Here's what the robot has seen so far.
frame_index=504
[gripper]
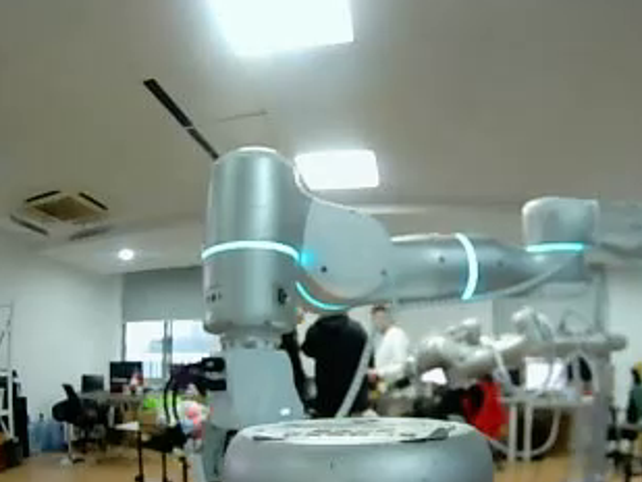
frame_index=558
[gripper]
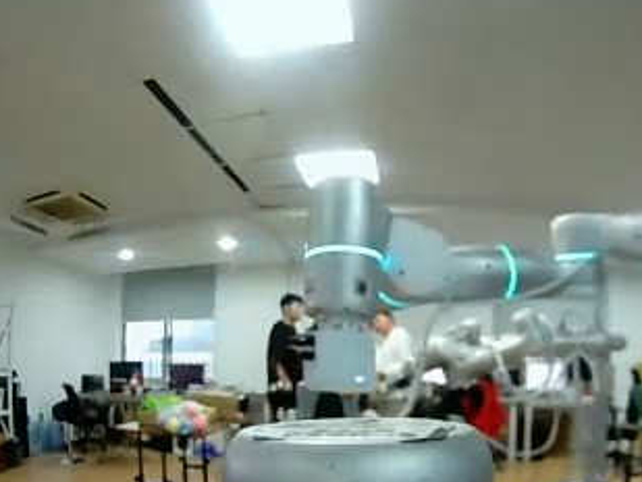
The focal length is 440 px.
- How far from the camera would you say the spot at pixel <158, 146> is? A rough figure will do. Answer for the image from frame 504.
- 3.0 meters
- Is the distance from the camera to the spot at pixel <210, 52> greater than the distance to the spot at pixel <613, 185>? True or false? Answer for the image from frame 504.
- False
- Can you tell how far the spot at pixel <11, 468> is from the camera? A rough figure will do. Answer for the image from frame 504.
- 3.2 meters
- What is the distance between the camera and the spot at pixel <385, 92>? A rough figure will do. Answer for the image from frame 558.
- 2.5 meters
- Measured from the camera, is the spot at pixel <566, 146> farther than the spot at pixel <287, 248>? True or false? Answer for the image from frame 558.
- False
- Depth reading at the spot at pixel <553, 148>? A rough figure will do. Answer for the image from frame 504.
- 2.9 meters
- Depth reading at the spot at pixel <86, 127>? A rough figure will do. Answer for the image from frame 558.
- 2.6 meters
